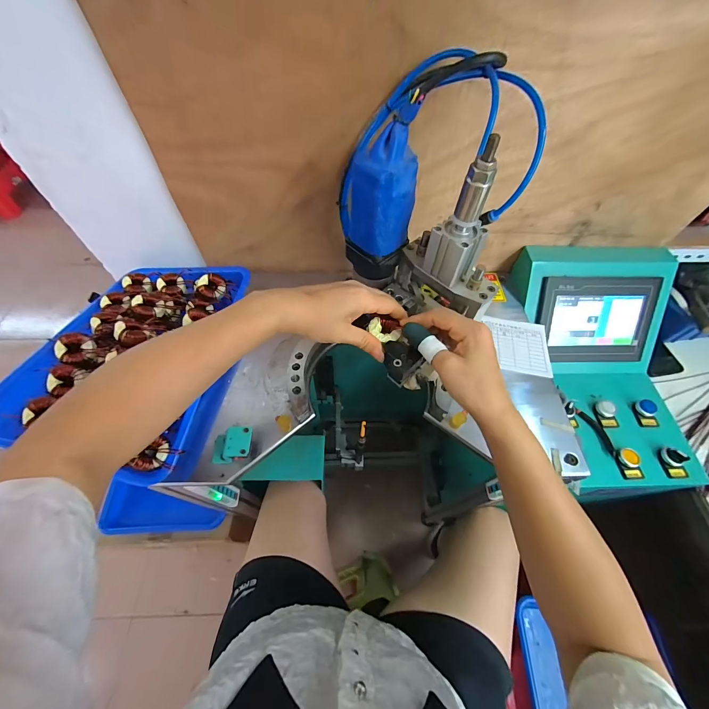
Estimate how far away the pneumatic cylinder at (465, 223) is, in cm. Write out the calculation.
Edge pixels: (497, 133), (439, 281)
Physical size: about 15.8 cm
Size in pixels = sqrt((497 - 439)^2 + (281 - 133)^2) = 159 px
Focal length: about 310 px
Depth = focal length * physical size / size in pixels = 310 * 15.8 / 159 = 30.8 cm
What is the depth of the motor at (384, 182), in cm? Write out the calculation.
Edge pixels: (397, 108), (376, 281)
Physical size: about 19.8 cm
Size in pixels = sqrt((397 - 376)^2 + (281 - 108)^2) = 174 px
Depth = focal length * physical size / size in pixels = 310 * 19.8 / 174 = 35.3 cm
